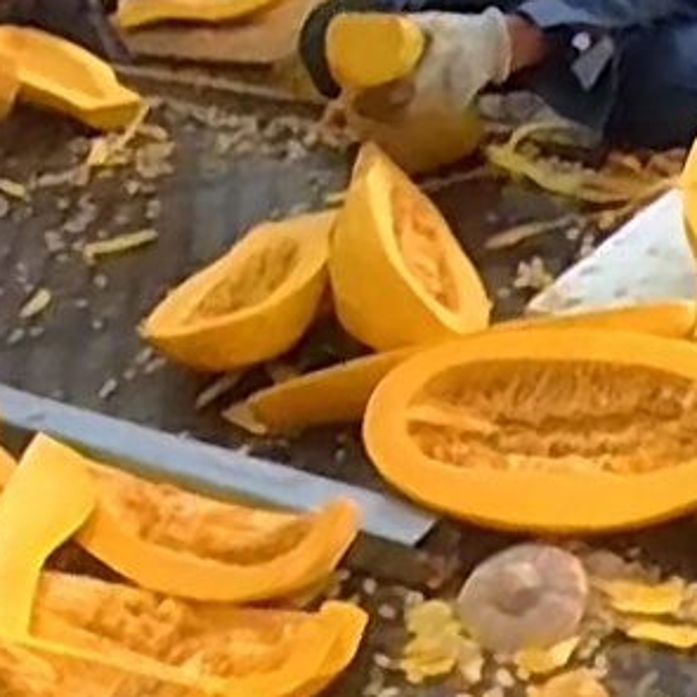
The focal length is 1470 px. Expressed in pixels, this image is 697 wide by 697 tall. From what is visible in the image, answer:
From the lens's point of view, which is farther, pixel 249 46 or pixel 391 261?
pixel 249 46

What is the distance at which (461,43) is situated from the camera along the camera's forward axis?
139.3 centimetres

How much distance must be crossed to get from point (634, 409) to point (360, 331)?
310 millimetres

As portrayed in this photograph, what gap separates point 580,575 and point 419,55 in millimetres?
602

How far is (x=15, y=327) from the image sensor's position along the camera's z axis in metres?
1.467

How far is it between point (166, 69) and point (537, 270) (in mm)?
965

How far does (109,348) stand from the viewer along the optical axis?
139.1 centimetres

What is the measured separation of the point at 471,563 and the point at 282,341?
1.065 feet

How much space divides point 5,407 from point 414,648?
41.7 centimetres

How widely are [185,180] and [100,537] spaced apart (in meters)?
0.775

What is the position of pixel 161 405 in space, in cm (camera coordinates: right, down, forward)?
(-15.8, 4.8, 128.4)

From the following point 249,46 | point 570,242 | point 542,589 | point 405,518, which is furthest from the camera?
point 249,46

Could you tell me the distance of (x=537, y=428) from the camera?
41.37 inches

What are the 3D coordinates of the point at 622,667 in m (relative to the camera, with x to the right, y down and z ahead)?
(0.169, 0.197, 0.898)

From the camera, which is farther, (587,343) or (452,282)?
(452,282)

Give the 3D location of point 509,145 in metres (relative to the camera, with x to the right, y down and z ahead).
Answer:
(0.178, -0.225, 1.614)

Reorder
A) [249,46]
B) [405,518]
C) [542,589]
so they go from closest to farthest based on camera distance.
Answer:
1. [542,589]
2. [405,518]
3. [249,46]

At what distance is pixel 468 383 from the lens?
1.054 meters

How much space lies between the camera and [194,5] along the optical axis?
231.1 centimetres

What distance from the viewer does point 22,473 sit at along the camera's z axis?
1043mm

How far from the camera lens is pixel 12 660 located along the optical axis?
2.865 feet

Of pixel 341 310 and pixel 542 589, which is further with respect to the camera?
pixel 341 310

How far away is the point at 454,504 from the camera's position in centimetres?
101.6
